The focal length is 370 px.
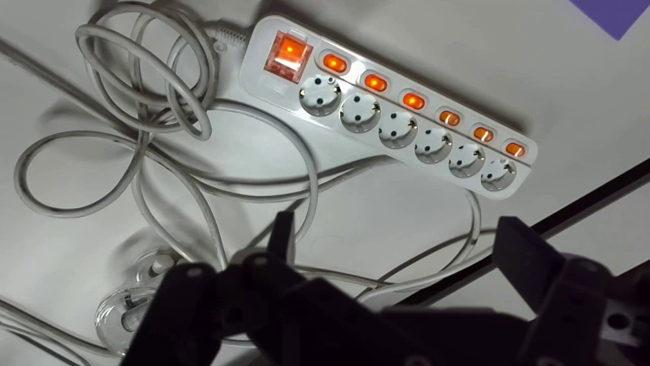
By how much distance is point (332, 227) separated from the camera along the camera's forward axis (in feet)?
1.505

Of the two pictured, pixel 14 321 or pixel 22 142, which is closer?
pixel 22 142

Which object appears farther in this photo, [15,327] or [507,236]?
[15,327]

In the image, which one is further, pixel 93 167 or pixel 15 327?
pixel 15 327

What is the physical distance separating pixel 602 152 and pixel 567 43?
0.150 meters

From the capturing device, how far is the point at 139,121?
13.94 inches

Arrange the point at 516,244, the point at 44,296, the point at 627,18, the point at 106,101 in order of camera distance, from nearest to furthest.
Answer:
1. the point at 516,244
2. the point at 106,101
3. the point at 627,18
4. the point at 44,296

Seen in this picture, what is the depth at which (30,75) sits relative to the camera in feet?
1.121

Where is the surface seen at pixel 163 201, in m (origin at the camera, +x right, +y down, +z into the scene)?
(-0.184, 0.018, 0.420)

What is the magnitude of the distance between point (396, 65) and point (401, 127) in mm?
61

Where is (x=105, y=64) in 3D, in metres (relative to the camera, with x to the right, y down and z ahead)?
(-0.205, -0.112, 0.346)

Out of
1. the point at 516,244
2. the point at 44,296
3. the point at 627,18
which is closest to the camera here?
the point at 516,244

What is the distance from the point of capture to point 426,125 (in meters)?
0.365

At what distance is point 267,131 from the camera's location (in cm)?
39.1

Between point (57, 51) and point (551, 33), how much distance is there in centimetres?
47.0

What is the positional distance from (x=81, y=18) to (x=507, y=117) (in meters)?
0.428

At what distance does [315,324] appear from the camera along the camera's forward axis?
0.086m

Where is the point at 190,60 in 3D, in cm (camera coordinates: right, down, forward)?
(-12.9, -11.8, 35.2)

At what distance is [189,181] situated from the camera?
37.8cm

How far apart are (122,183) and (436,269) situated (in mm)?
392

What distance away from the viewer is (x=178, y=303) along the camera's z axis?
0.094 m

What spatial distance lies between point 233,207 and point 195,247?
7.5cm

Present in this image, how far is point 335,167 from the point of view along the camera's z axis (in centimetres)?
41.9
